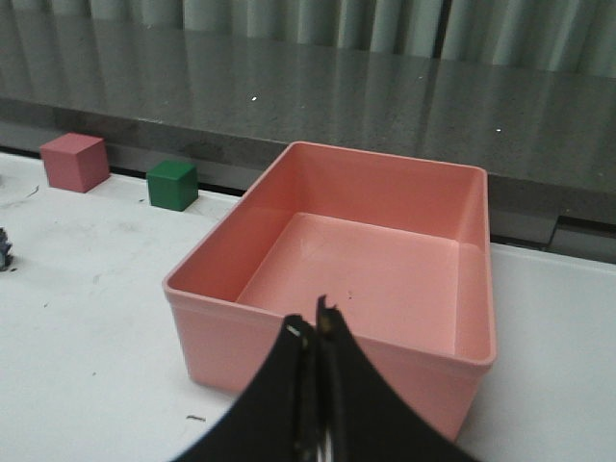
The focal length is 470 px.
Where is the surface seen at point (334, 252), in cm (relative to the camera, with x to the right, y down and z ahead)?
(3.5, 3.9, 56.6)

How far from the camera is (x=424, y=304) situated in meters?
0.494

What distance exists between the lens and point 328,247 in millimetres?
575

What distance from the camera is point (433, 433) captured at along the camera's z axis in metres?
0.066

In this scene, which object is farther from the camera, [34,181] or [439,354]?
[34,181]

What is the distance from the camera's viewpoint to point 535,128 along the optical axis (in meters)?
0.713

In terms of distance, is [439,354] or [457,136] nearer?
[439,354]

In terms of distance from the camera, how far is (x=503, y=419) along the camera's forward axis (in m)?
0.383

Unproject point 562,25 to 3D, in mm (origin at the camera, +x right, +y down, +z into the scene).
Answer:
(547, -413, 1016)

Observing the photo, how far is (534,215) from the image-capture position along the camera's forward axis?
0.578 metres

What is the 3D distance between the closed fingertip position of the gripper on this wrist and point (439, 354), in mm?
212

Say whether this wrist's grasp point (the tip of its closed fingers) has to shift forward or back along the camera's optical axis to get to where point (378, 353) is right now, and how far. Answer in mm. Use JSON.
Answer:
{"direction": "forward", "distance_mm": 203}

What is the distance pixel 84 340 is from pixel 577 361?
0.454 m

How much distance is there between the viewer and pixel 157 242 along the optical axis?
0.581m

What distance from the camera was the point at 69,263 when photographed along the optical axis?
0.539 m

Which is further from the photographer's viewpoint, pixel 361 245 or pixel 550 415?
pixel 361 245

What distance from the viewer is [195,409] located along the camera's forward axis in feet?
1.250

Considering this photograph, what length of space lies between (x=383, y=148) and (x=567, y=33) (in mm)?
674

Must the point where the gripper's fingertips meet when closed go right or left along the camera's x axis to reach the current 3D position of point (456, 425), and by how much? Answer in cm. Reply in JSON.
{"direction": "right", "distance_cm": 10.4}

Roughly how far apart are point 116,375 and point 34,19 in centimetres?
118.7

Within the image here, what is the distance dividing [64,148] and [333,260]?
408mm

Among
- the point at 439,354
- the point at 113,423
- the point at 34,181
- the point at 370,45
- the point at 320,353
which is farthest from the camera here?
the point at 370,45

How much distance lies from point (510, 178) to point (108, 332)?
46.8 cm

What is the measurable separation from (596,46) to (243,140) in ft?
2.856

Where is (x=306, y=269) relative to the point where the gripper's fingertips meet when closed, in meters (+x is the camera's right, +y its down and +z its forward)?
(-0.001, 0.024, 0.421)

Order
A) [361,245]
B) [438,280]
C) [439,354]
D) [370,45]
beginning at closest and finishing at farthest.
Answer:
[439,354], [438,280], [361,245], [370,45]

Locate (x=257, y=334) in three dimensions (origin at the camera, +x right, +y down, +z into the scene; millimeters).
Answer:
(-35, 84, 345)
